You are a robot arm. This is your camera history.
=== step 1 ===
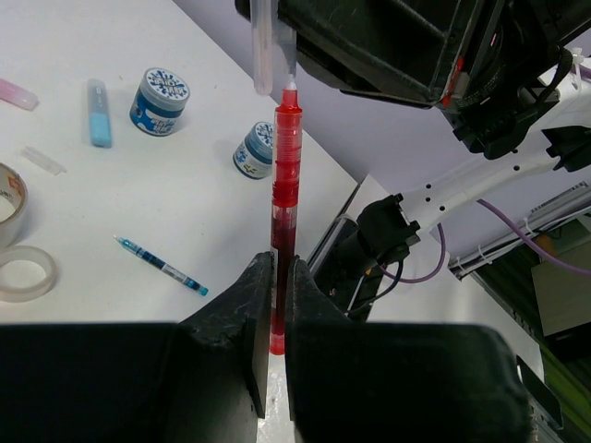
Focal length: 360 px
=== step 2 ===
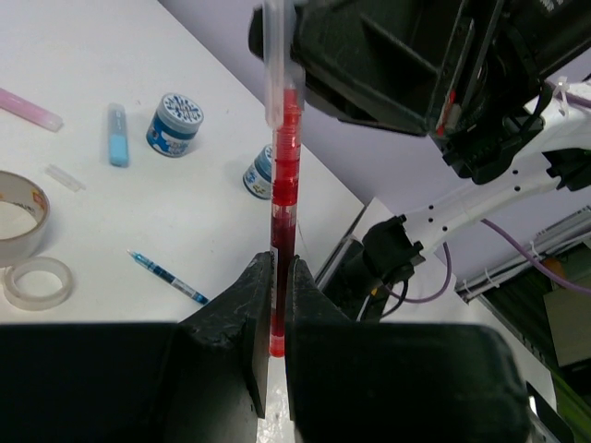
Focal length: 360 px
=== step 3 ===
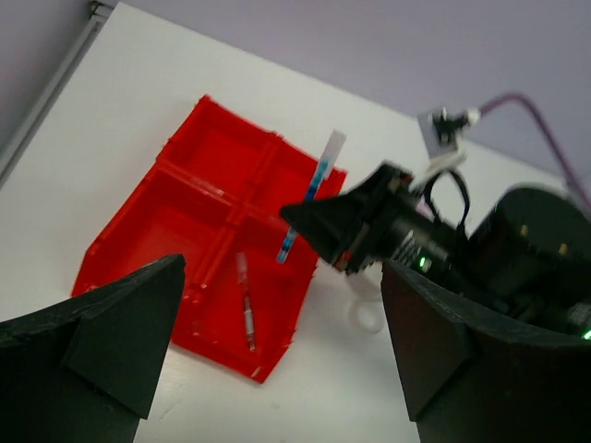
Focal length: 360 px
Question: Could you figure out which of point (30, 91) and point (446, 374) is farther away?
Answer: point (30, 91)

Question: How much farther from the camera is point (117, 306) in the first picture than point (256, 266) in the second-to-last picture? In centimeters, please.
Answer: 23.9

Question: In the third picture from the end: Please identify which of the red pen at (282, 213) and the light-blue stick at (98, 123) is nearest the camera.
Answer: red pen

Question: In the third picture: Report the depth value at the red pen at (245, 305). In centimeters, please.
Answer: 48.4

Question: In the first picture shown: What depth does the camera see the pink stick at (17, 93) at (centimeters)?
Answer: 42.3

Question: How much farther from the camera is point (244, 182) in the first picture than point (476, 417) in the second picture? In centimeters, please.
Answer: 55.3

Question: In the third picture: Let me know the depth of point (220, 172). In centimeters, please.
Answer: 56.5

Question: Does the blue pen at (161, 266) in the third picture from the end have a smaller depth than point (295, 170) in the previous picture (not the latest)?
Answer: Nope

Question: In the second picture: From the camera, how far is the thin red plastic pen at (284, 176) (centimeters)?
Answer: 12.4

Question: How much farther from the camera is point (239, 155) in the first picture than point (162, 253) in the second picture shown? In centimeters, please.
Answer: 12.9

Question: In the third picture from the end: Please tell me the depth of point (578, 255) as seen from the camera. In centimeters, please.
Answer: 298.4

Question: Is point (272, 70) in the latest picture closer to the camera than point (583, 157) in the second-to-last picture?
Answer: Nope

